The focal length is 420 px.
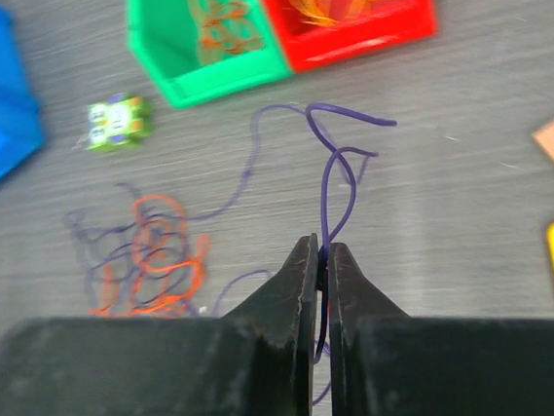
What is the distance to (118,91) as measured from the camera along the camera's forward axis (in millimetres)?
477

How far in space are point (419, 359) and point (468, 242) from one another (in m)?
0.30

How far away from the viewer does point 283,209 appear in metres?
0.38

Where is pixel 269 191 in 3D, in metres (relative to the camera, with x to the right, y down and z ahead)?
(-0.006, -0.015, 0.384)

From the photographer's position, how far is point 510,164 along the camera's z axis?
295mm

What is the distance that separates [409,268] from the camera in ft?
1.06

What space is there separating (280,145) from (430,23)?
0.527 ft

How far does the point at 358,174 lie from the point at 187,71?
0.640 ft

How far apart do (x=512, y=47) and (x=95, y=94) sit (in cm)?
42.5

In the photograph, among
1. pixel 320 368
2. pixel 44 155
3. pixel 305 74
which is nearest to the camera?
pixel 320 368

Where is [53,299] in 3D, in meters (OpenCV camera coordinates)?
(-0.239, 0.099, 0.488)

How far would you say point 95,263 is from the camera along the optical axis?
466mm

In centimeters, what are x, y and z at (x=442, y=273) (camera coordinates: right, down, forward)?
(12.7, 5.0, 31.0)

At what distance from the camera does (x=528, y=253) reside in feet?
0.93

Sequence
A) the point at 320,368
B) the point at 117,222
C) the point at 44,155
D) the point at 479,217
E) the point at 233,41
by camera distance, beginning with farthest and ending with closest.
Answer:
1. the point at 44,155
2. the point at 117,222
3. the point at 233,41
4. the point at 320,368
5. the point at 479,217

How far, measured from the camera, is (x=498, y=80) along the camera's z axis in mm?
304

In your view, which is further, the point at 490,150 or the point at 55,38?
the point at 55,38

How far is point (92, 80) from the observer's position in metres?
0.50

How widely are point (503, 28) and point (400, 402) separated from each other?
1.174 ft

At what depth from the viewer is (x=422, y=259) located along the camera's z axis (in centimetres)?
31.8

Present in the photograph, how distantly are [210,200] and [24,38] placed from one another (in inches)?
13.80

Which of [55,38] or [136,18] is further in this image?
[55,38]
